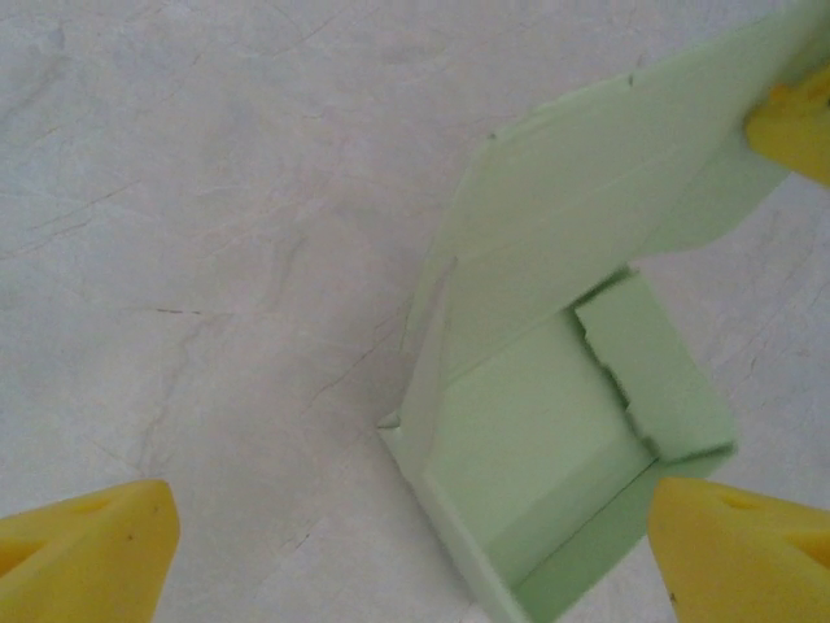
### Fingertips to the paper box at x=551, y=428, what's the distance?
A: 11.1 centimetres B: 19.5 centimetres
B

